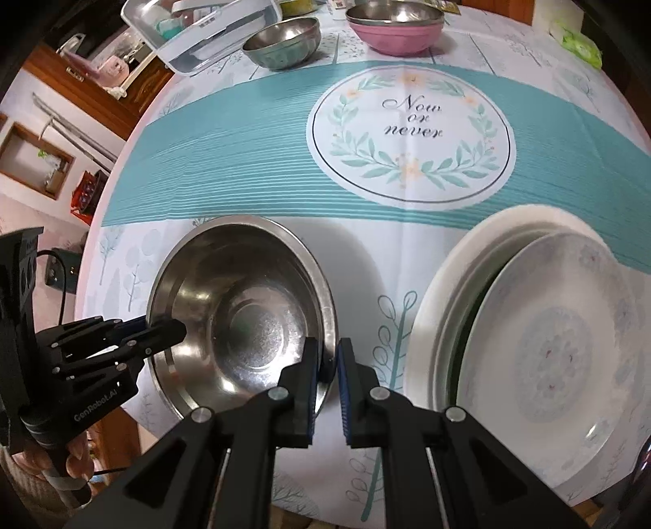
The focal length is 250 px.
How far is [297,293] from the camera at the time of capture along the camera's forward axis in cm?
16.0

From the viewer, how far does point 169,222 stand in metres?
0.23

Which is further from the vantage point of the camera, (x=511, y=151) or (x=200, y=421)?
(x=511, y=151)

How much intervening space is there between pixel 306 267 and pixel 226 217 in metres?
0.07

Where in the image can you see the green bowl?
(282,42)

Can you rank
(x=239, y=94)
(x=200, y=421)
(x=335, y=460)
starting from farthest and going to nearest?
(x=239, y=94)
(x=335, y=460)
(x=200, y=421)

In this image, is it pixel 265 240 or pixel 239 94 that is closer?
pixel 265 240

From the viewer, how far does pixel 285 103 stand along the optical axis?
225 mm

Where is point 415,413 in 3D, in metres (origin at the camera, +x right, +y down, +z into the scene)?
(0.027, 0.041, 0.066)

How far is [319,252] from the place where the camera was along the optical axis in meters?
0.18

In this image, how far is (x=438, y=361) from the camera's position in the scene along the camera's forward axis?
0.13 metres

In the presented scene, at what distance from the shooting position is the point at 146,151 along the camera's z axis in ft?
0.98

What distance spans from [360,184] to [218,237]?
112mm

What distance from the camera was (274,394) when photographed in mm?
77

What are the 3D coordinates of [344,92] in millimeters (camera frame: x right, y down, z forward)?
(19, -198, 208)

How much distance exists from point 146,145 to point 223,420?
1.538ft

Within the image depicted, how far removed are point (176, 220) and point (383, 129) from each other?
0.748ft

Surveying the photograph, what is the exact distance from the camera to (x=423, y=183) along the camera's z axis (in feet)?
0.55
